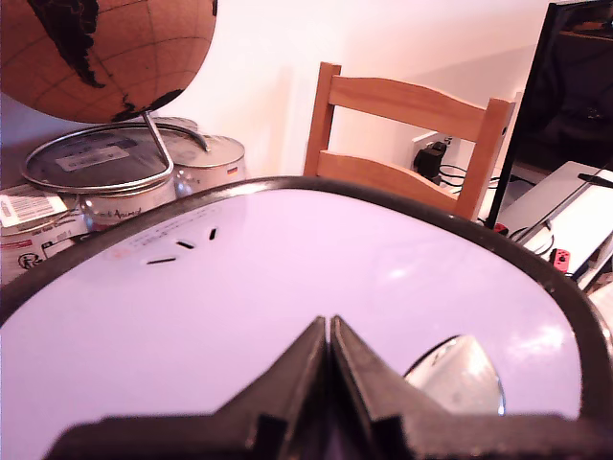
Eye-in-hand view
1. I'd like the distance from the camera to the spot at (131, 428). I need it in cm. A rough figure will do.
It's roughly 6 centimeters from the lens.
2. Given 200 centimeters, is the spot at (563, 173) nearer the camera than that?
Yes
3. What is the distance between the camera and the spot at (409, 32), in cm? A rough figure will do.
96 centimeters, roughly.
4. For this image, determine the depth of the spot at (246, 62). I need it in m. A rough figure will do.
Somewhere near 0.70 meters.
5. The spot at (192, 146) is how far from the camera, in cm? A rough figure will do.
I'd estimate 53 centimeters.
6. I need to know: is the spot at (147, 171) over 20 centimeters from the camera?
Yes
